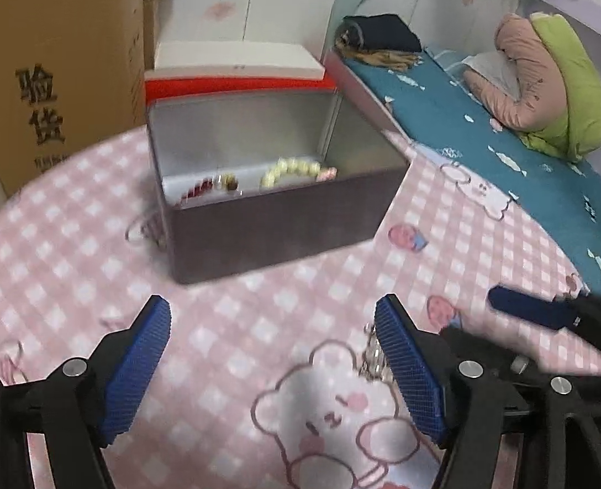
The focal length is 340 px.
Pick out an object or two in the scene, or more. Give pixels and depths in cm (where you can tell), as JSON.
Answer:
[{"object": "dark red bead bracelet", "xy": [198, 188]}, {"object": "round pink checked table", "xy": [53, 240], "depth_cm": 18.6}, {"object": "open metal tin", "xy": [274, 223], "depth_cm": 17.8}, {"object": "pale green bead bracelet", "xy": [291, 169]}, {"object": "teal sheet", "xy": [523, 185], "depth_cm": 92.7}, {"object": "tall cardboard box", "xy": [53, 74], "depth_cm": 54.9}]

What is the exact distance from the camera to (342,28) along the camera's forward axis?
1.246 m

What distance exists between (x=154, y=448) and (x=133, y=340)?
0.088 meters

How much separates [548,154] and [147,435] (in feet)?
5.215

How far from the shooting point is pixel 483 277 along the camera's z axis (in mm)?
242

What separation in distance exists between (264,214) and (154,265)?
0.265 feet

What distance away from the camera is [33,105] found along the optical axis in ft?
1.916

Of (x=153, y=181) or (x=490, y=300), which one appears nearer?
(x=490, y=300)

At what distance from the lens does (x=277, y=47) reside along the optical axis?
4.245 feet

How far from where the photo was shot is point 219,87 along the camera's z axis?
111.8cm

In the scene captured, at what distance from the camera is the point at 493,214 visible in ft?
0.973

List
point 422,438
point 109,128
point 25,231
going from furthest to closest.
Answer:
point 109,128
point 25,231
point 422,438

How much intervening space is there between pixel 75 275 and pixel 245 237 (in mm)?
111

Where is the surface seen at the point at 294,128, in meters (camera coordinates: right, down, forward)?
(-0.004, -0.089, 0.252)

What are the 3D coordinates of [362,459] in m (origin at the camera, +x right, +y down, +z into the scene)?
(0.033, 0.111, 0.149)

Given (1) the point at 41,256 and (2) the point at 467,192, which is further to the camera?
(2) the point at 467,192

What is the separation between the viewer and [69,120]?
656mm

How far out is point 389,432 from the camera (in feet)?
0.526
